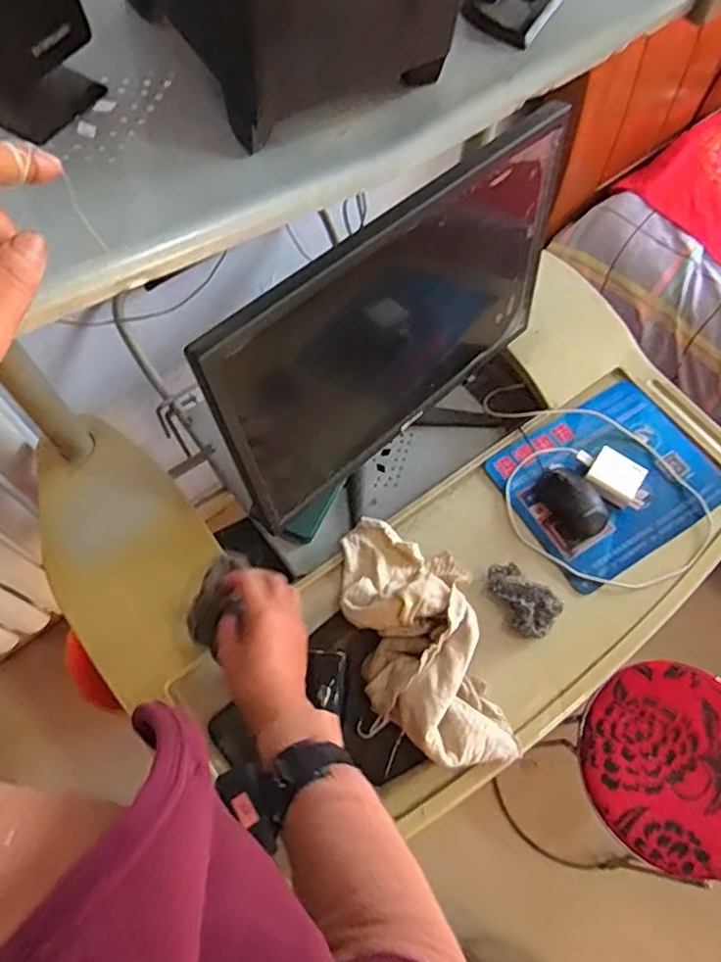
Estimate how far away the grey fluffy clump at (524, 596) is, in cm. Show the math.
Endpoints: (486, 573), (556, 621)
Actual size ≈ 9.7 cm
Size in the image = sqrt((556 - 486)^2 + (621 - 573)^2) = 85 px
Focal length ≈ 620 px
Depth = focal length * actual size / size in the image = 620 * 9.7 / 85 = 70.8 cm
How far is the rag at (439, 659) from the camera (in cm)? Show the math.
Endpoints: (377, 519), (458, 769)
Actual size ≈ 28.8 cm
Size in the image = sqrt((458 - 377)^2 + (769 - 519)^2) = 263 px
Depth = focal length * actual size / size in the image = 620 * 28.8 / 263 = 67.9 cm
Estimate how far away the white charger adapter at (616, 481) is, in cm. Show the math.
Endpoints: (590, 465), (644, 498)
Actual size ≈ 8.0 cm
Size in the image = sqrt((644 - 590)^2 + (498 - 465)^2) = 63 px
Depth = focal length * actual size / size in the image = 620 * 8.0 / 63 = 78.7 cm
